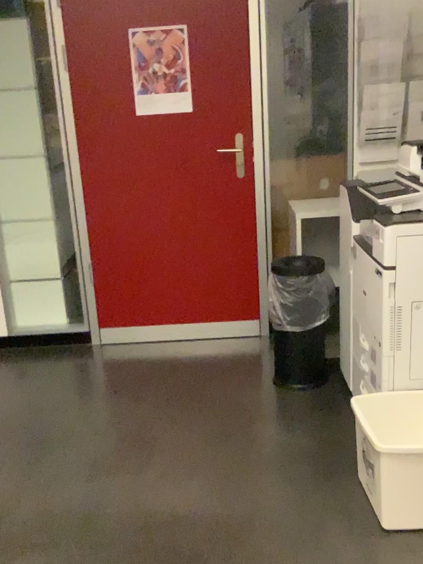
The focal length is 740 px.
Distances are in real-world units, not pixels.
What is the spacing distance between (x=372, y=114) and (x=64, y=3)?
1667 mm

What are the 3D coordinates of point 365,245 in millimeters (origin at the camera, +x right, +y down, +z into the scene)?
(561, -130, 2711)

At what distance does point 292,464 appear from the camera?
2.81m

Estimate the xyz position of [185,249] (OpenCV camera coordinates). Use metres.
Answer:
(-0.15, -0.18, 4.16)

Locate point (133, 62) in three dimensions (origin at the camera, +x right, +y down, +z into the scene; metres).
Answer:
(-0.40, -1.13, 3.90)

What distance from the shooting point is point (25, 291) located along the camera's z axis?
4.34 meters

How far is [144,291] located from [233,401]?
42.8 inches

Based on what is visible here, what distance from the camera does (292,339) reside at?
3.53 meters

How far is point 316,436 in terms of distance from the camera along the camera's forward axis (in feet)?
9.90

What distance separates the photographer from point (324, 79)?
403 cm

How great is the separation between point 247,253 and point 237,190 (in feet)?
1.15

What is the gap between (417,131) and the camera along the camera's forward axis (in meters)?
3.87

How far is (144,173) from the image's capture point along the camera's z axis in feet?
13.3

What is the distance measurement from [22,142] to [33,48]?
1.63 ft

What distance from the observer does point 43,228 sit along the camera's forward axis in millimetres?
4257

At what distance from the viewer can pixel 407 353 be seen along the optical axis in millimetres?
2700

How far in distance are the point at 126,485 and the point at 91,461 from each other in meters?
0.26

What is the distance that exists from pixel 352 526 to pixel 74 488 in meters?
1.03
